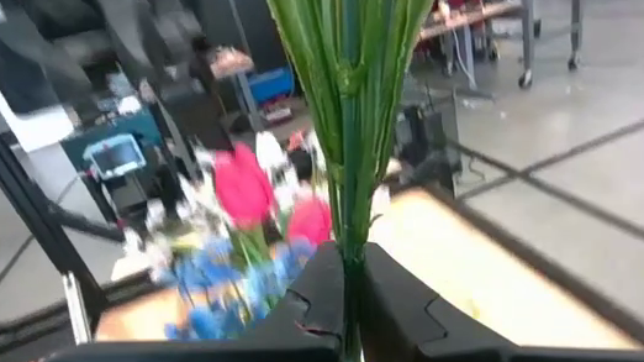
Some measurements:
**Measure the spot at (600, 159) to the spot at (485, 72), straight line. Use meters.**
2.127

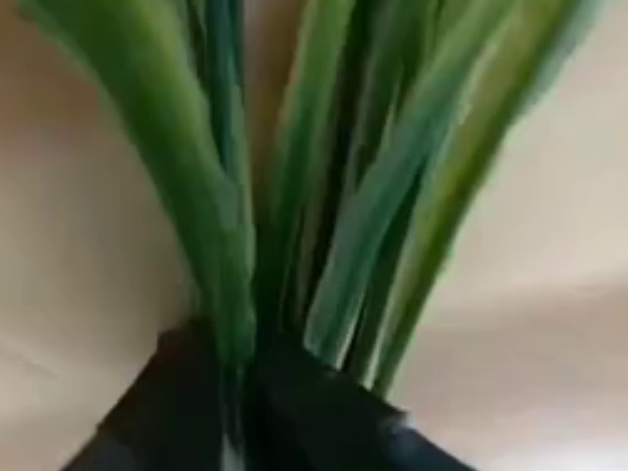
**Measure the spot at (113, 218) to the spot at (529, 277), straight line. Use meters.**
0.058

